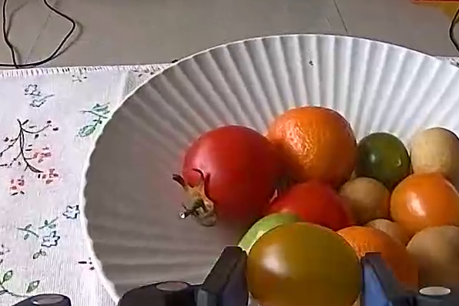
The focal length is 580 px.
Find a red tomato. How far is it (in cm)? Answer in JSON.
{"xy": [232, 169], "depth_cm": 21.5}
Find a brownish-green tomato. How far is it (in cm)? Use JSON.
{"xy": [304, 273], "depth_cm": 13.6}
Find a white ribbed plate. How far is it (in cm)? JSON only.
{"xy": [381, 85], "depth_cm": 29.2}
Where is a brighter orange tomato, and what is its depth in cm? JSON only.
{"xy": [424, 200], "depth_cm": 22.1}
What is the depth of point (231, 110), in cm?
27.0
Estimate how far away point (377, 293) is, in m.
0.119
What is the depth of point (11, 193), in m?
0.251
